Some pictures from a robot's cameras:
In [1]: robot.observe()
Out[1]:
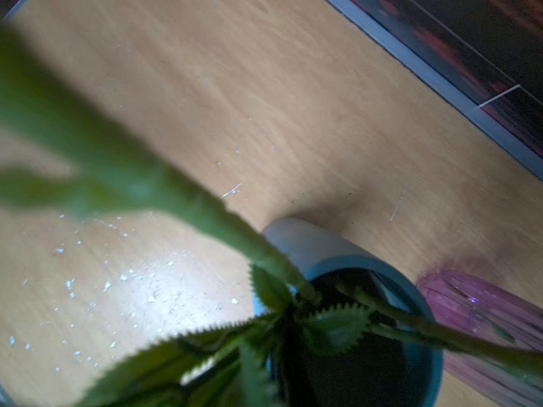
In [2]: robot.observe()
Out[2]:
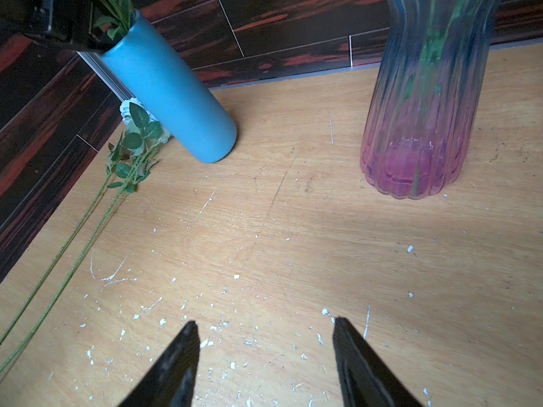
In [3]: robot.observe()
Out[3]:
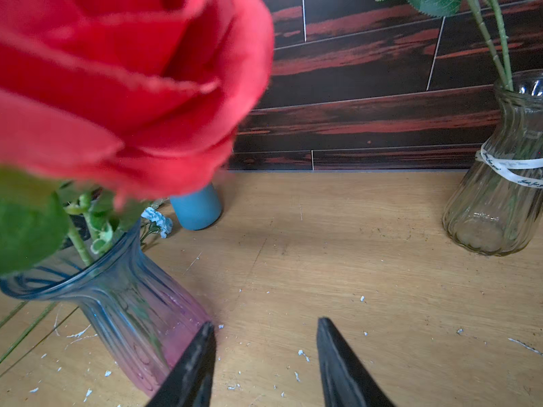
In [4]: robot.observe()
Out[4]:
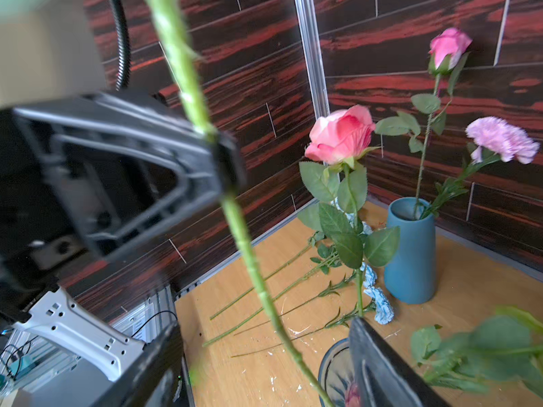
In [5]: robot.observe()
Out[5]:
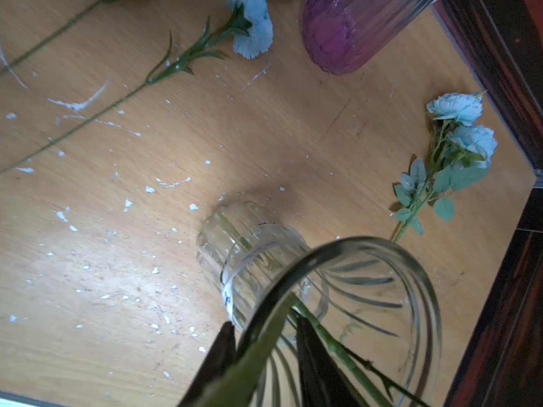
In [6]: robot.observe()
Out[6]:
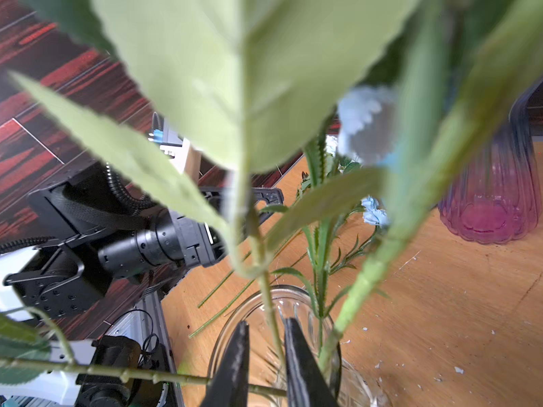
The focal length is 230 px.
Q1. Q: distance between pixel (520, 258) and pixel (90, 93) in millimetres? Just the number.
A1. 809

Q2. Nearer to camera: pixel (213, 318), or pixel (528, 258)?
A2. pixel (528, 258)

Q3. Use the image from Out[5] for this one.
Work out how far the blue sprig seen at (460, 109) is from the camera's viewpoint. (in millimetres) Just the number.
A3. 373

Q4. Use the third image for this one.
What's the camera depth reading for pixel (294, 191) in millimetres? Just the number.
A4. 539

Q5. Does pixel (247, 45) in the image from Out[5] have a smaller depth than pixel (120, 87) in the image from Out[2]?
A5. Yes

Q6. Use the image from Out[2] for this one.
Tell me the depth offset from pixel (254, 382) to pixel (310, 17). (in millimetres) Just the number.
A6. 165

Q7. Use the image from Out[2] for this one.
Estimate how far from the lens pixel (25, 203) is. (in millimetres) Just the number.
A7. 540

